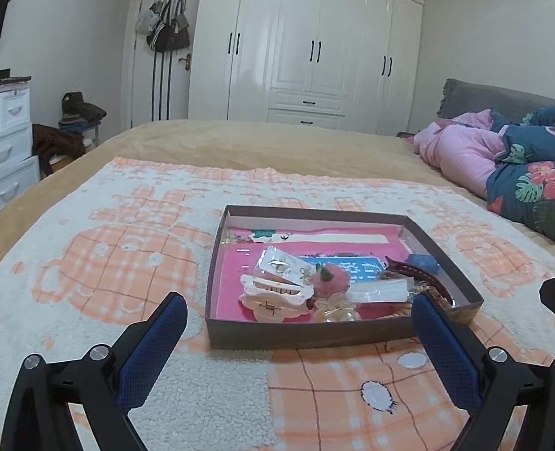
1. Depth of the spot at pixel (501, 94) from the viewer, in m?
1.271 meters
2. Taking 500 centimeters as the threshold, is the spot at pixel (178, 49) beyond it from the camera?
No
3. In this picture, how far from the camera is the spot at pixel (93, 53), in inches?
71.2 inches
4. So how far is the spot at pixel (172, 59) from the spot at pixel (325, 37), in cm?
169.7 centimeters
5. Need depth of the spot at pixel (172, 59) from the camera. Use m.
2.576 meters
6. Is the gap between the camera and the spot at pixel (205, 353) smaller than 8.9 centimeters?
No
